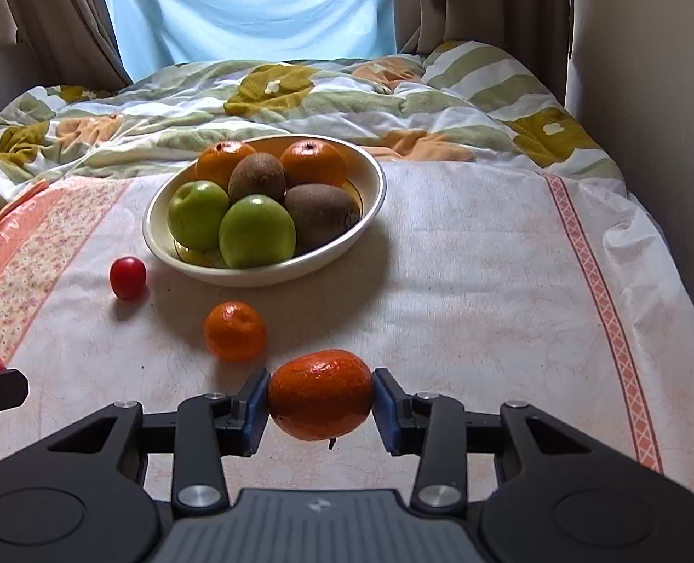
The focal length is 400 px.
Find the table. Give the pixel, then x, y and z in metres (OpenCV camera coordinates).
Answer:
(504, 294), at (0.111, 0.009, 0.274)

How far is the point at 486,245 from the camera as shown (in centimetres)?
31.2

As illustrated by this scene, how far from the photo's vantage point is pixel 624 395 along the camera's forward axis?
21.0cm

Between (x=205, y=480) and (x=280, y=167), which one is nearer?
(x=205, y=480)

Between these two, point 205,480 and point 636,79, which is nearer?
point 205,480

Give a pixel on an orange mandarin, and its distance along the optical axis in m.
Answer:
[319,393], 0.116 m

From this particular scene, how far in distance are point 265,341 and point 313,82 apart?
0.852 meters

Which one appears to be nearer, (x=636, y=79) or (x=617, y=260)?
(x=617, y=260)

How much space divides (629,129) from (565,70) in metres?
0.435

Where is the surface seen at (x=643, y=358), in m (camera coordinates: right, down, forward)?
(0.204, 0.052, 0.222)

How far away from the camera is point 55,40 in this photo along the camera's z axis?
3.781ft

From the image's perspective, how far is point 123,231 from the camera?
0.360 metres

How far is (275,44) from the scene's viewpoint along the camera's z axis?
139.7cm

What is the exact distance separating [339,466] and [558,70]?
1.480 metres

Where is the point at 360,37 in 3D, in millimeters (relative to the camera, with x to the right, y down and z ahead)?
(68, -935, 1369)

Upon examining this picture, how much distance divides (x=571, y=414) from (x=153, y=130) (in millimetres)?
1103

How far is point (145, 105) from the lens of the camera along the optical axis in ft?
3.381

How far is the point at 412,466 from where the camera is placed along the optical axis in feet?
0.645

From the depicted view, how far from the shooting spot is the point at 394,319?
0.876 ft
